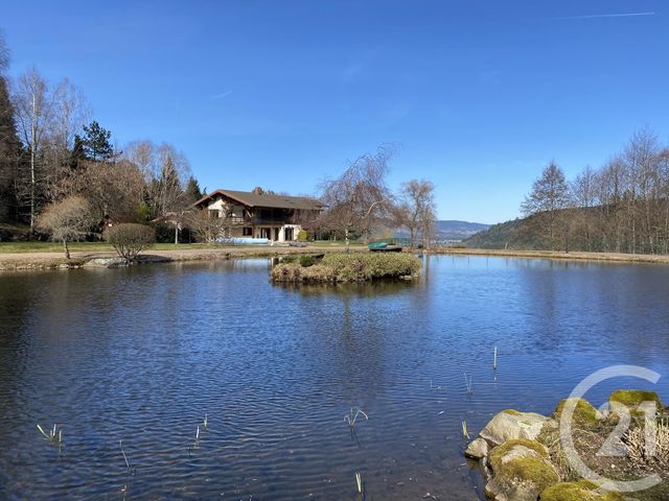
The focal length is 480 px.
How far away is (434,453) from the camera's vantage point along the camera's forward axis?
731cm

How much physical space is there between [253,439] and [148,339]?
25.2 feet

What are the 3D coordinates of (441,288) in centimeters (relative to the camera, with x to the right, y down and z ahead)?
(602, 214, 2714)

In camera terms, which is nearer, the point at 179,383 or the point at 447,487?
the point at 447,487

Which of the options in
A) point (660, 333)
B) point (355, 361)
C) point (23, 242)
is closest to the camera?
point (355, 361)

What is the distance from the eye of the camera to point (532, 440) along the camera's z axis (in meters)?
6.90

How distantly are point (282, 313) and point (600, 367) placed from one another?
10.9 m

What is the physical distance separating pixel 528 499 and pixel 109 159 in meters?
69.6

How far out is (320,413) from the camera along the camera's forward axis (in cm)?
875

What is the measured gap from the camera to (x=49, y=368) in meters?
11.1

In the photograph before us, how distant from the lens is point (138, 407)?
898 cm

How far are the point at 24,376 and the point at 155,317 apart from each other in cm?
694

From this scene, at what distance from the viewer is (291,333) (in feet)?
50.0

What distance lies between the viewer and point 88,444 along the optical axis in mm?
7461

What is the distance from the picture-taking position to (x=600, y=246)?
195ft

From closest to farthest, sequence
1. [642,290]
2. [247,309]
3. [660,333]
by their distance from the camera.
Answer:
[660,333]
[247,309]
[642,290]

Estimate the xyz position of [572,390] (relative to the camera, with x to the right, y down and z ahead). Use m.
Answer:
(5.00, 2.96, 10.17)

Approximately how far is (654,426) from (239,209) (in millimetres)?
68799

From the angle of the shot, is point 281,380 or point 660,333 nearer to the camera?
point 281,380

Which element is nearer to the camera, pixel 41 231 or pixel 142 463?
pixel 142 463

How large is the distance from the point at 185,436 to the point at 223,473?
1.44 metres

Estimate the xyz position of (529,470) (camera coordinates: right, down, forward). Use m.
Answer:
(2.48, 2.80, 6.14)

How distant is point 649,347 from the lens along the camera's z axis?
13.8 metres
